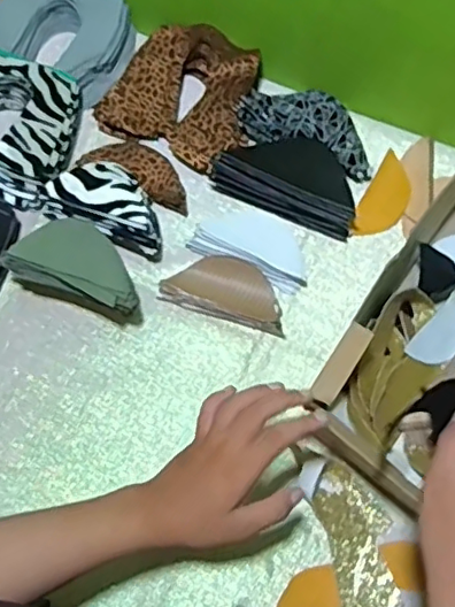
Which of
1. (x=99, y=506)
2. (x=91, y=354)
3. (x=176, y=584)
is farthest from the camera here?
(x=91, y=354)

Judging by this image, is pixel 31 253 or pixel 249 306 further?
pixel 249 306

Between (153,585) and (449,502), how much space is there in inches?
11.78

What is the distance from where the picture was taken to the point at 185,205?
0.693m

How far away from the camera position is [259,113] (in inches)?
27.76

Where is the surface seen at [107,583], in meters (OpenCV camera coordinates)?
(-0.105, 0.246, 0.566)

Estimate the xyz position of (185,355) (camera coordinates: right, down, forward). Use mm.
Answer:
(-41, 51, 639)

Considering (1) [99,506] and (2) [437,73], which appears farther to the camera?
(2) [437,73]

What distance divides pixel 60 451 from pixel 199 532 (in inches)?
8.05

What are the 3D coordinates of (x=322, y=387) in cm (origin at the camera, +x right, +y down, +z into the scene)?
(7.4, 6.6, 51.8)

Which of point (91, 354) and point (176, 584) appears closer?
point (176, 584)

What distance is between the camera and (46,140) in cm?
66.7

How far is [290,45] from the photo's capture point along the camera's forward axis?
0.714 metres

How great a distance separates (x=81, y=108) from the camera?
2.342ft

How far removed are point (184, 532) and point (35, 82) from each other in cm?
47.8

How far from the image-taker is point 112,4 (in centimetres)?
73.9

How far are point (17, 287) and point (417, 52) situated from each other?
445mm

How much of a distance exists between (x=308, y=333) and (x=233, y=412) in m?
0.192

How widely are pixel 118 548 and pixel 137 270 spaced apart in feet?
0.968

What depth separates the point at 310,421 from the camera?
0.462 meters

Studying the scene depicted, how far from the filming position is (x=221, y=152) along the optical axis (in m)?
0.698

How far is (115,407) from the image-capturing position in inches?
24.48

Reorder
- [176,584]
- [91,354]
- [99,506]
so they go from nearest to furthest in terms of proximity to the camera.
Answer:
[99,506] → [176,584] → [91,354]
